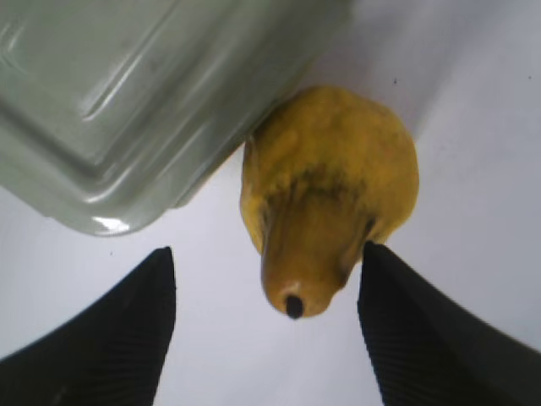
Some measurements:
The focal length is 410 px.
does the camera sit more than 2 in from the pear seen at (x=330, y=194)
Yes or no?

Yes.

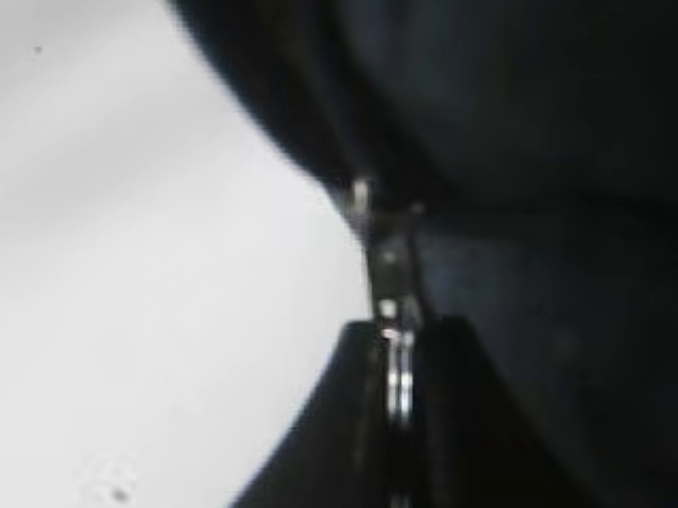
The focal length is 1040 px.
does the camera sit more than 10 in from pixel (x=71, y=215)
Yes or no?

No.

